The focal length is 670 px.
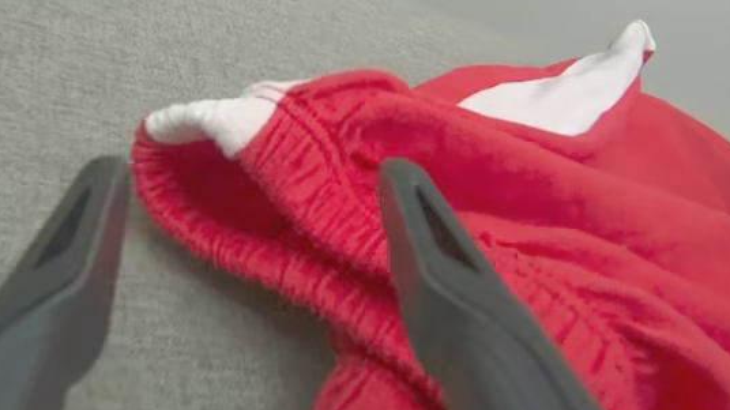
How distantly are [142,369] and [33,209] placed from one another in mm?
40

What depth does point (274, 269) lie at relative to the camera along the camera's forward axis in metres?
0.134

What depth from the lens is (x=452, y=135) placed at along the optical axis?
6.18 inches

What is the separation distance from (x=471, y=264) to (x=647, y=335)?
7.7 cm

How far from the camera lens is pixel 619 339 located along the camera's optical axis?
14.2cm

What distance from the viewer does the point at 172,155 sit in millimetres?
140

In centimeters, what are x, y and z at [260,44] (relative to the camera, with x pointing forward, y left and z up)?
(21.8, 3.5, 5.4)

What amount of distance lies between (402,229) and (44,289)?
0.151 ft

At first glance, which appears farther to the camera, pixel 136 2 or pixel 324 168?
pixel 136 2

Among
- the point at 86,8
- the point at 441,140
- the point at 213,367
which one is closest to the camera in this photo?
the point at 213,367

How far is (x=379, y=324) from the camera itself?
0.411ft

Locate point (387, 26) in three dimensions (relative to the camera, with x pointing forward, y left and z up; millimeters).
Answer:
(284, -9, 76)

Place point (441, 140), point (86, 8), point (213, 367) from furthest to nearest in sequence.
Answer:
point (86, 8), point (441, 140), point (213, 367)

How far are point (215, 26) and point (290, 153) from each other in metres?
0.098

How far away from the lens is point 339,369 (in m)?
0.128

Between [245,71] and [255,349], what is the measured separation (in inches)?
3.73

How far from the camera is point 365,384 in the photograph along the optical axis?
12.4 cm

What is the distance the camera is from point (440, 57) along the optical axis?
0.288 metres

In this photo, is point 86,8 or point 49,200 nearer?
point 49,200

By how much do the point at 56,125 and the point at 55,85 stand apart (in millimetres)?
14

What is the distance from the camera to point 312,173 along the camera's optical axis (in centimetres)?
13.3

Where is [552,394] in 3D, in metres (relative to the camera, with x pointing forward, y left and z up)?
(0.072, -0.018, -0.019)
